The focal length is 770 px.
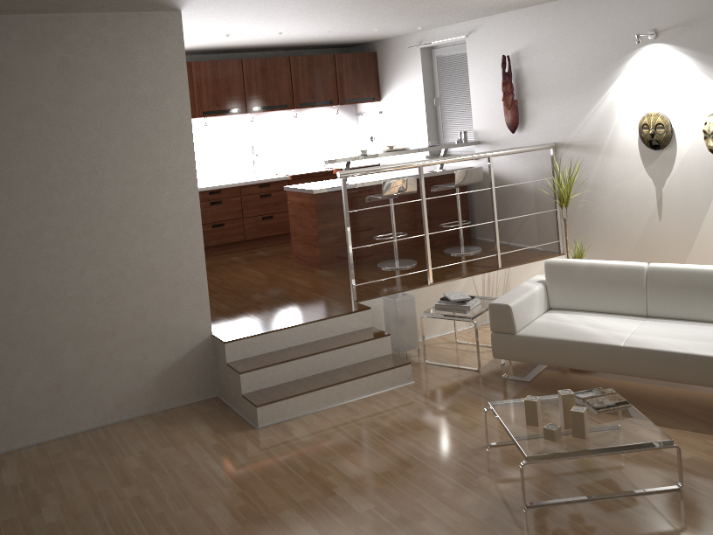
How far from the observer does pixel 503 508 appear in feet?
13.1

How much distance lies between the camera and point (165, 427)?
528cm

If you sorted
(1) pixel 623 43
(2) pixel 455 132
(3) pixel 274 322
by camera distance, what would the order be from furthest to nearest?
(2) pixel 455 132
(1) pixel 623 43
(3) pixel 274 322

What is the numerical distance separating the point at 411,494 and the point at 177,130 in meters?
2.85

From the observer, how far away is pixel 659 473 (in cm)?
422

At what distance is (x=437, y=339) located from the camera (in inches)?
262

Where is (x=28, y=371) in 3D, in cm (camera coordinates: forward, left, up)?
(508, 214, -67)

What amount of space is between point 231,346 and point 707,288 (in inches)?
126

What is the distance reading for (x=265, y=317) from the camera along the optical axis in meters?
6.01

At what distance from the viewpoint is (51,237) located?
16.5 feet

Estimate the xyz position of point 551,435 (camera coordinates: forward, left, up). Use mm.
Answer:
(4076, -971, -821)

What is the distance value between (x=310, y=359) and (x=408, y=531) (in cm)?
188

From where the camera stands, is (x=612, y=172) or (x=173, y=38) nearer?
(x=173, y=38)

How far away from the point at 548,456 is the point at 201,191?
18.3ft

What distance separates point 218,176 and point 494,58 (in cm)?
358

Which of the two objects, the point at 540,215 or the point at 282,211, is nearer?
the point at 540,215

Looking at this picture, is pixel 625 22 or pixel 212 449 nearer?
pixel 212 449

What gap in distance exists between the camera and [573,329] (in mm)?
5314

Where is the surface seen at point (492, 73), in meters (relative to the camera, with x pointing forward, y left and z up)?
(7.70, -1.40, 1.97)

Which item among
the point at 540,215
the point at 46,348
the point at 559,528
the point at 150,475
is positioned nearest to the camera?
the point at 559,528

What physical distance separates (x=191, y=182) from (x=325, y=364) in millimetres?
1609

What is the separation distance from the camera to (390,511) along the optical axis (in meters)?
4.05

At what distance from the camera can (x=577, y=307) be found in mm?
5719
